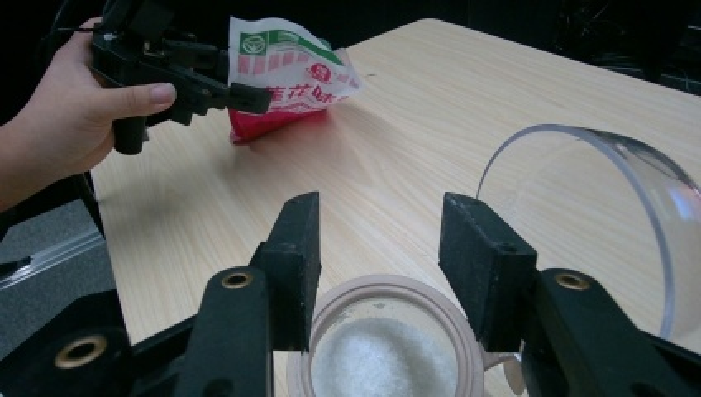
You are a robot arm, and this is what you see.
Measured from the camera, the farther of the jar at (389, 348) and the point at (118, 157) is the point at (118, 157).
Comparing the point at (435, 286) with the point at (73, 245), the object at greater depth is the point at (73, 245).
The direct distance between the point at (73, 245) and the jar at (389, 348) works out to 139 cm.
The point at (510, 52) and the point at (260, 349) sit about 58 cm from each other.
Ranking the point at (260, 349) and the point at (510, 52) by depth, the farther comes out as the point at (510, 52).
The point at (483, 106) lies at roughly 43 cm from the camera.
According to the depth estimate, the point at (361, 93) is 49 cm from the camera.
